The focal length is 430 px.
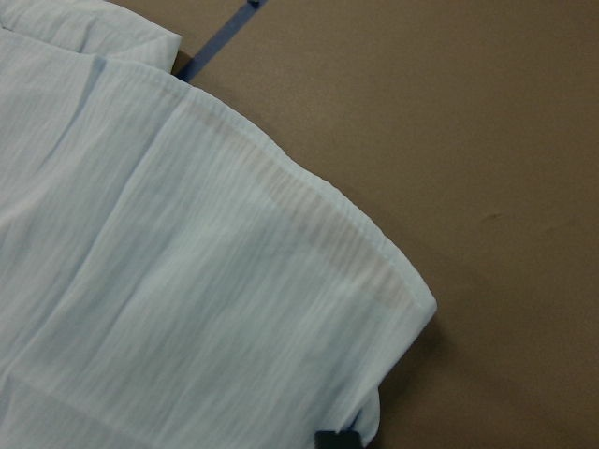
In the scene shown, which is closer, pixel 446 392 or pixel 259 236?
pixel 446 392

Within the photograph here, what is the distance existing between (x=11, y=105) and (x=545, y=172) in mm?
274

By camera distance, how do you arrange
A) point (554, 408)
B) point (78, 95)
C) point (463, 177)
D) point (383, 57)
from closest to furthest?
point (554, 408), point (463, 177), point (383, 57), point (78, 95)

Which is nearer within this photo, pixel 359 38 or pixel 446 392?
pixel 446 392

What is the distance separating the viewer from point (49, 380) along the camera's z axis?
0.186 m

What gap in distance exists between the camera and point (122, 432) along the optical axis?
17.3 cm

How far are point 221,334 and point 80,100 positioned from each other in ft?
0.492

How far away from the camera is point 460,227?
17.1cm

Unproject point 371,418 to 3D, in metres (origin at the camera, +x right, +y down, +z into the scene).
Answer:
(0.025, 0.071, 0.157)

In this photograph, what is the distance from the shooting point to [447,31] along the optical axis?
199 mm

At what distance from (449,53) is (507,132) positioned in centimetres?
4.6

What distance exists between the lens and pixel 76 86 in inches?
9.26

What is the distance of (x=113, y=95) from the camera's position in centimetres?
22.4

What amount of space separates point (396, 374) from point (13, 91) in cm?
25.5

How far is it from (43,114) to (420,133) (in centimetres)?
20.0

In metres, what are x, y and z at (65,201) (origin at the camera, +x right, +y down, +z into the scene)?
(-0.114, -0.010, 0.209)

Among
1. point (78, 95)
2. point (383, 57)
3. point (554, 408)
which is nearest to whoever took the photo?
point (554, 408)

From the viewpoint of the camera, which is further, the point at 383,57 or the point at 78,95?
the point at 78,95

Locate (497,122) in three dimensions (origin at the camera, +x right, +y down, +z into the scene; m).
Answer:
(0.082, -0.042, 0.181)

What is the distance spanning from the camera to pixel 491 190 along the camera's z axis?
173mm

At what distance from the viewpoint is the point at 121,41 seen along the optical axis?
0.242m

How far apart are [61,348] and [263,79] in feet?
0.510

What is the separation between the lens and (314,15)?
0.721ft
